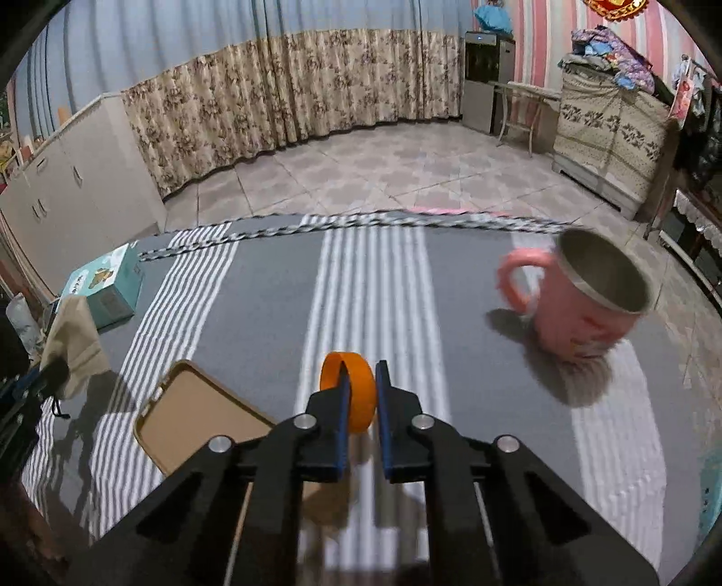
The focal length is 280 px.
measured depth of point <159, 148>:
133.8 cm
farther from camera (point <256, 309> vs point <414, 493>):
point <256, 309>
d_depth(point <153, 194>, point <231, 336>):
106.8 cm
